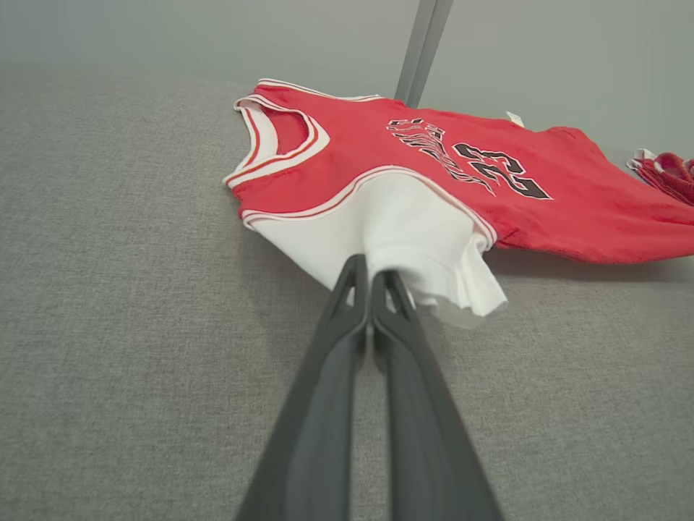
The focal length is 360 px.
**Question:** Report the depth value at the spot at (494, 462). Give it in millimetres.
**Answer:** About 170 millimetres from the camera.

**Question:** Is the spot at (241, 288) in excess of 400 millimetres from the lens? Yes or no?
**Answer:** No.

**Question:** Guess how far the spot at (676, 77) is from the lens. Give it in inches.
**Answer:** Around 31.0 inches.

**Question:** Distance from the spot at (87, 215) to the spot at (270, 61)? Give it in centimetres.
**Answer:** Straight line: 55.9 centimetres.

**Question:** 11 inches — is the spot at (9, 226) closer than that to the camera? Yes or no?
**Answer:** Yes.

